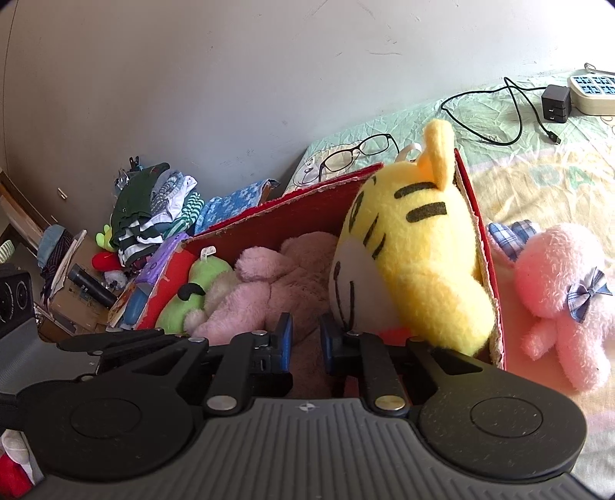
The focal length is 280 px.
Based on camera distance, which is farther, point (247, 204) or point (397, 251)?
point (247, 204)

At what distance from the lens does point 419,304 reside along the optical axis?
0.310 ft

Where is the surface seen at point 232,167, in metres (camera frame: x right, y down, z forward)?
(-0.219, -0.235, 0.783)

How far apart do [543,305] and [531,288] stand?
15mm

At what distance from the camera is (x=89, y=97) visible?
2.150ft

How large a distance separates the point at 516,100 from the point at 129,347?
23.62 inches

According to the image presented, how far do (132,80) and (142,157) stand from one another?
29.5 cm

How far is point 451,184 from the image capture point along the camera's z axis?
112 millimetres

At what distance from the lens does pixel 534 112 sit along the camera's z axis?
0.304 metres

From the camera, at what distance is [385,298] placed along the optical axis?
102mm

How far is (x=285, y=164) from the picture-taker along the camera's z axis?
732 mm

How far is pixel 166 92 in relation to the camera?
61.9 cm

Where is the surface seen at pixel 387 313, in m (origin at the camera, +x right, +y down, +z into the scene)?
(0.029, 0.024, 0.101)

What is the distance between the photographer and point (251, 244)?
0.900 feet

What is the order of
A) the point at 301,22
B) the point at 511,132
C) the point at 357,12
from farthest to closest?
the point at 301,22
the point at 357,12
the point at 511,132

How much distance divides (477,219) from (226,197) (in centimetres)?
71.1

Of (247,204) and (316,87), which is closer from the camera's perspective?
(316,87)

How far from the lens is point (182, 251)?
30.5 cm

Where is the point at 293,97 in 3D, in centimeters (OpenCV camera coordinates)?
(-3.5, -33.6, 57.5)

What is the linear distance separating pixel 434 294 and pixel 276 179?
729mm

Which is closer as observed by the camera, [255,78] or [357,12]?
[357,12]

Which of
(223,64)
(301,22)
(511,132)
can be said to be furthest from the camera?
(223,64)

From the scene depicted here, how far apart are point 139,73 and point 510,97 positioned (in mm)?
877
